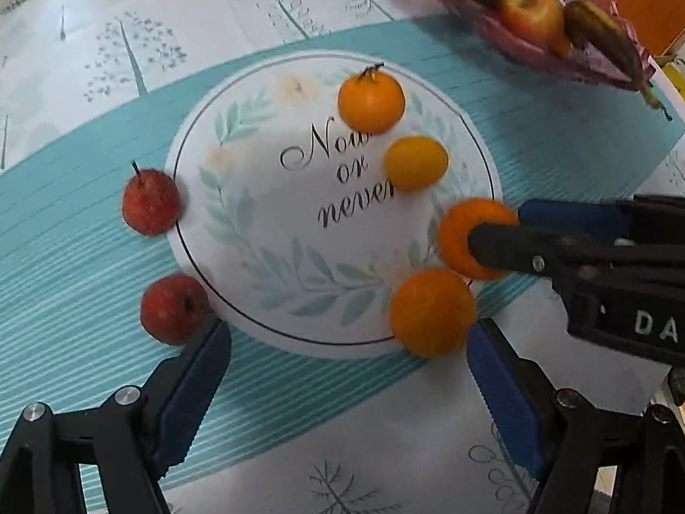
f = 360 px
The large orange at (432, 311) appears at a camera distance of 14 centimeters.
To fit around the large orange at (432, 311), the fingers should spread 4 centimeters.
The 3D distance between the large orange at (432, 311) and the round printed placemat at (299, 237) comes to 8 centimeters.
